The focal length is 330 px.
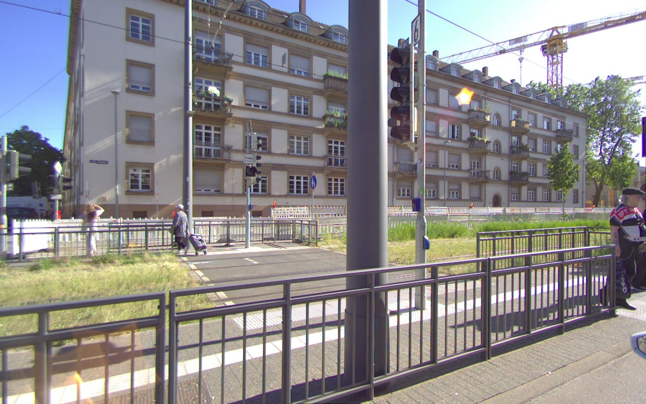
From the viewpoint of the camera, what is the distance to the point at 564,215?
2719 centimetres

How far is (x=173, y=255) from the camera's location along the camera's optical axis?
383 inches

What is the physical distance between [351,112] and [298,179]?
24822 millimetres

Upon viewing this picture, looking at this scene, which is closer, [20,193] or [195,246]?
[195,246]

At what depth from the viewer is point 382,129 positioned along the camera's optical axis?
8.96ft

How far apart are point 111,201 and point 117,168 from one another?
6.80 ft

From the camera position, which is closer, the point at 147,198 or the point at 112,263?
the point at 112,263

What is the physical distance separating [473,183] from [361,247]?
31688 millimetres

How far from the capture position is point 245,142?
25.4 metres

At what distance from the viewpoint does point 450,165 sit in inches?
1443

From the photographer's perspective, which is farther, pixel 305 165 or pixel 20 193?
pixel 20 193

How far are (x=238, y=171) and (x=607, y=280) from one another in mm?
22891

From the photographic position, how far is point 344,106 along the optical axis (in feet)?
8.84

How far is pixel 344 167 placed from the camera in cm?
273

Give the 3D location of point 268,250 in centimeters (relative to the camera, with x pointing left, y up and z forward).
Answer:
(195, -151, 1130)

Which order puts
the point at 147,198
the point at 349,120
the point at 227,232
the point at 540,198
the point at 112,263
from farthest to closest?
1. the point at 540,198
2. the point at 147,198
3. the point at 227,232
4. the point at 112,263
5. the point at 349,120

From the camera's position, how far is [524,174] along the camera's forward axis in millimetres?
42398

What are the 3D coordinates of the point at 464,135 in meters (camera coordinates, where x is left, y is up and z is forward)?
(-15.79, 7.45, 37.53)

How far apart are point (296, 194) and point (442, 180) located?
56.4 feet

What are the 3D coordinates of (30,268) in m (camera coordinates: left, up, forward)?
(6.87, -1.44, 7.71)

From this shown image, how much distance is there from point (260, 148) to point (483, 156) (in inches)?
1075

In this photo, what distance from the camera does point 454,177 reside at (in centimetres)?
3659

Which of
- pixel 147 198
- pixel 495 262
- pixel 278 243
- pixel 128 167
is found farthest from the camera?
pixel 128 167
